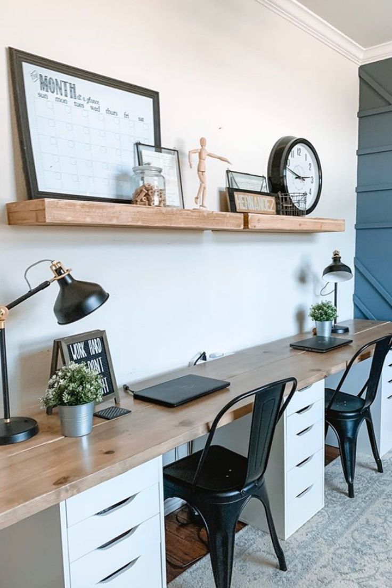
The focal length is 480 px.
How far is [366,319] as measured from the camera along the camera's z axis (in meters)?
3.74

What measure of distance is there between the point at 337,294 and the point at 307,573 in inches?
82.4

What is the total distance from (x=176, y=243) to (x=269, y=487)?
47.2 inches

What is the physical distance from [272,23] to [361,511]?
2.71 m

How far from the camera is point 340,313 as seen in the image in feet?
12.0

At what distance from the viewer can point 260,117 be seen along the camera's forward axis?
2.77 m

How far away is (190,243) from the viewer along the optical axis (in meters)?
2.38

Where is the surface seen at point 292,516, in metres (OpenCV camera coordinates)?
(0.43, 1.00, 2.15)

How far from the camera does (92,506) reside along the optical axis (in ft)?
4.23

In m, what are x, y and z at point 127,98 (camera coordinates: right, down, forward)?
(-0.29, -0.82, 2.00)

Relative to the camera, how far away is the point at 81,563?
1270 mm

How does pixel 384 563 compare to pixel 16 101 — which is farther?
pixel 384 563

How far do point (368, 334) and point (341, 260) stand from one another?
76 centimetres

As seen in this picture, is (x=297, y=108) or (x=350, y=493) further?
(x=297, y=108)

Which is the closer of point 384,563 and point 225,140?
point 384,563

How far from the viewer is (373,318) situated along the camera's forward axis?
12.3 feet

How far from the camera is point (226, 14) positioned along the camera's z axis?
2484 mm

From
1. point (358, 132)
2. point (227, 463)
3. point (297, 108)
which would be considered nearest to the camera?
point (227, 463)

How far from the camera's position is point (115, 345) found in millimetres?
2045

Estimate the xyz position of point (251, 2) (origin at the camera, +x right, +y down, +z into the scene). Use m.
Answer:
(0.31, -1.60, 2.63)

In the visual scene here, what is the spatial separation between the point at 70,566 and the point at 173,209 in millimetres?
1287

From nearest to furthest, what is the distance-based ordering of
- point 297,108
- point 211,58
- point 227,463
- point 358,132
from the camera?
point 227,463
point 211,58
point 297,108
point 358,132

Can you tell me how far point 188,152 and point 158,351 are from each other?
955 mm
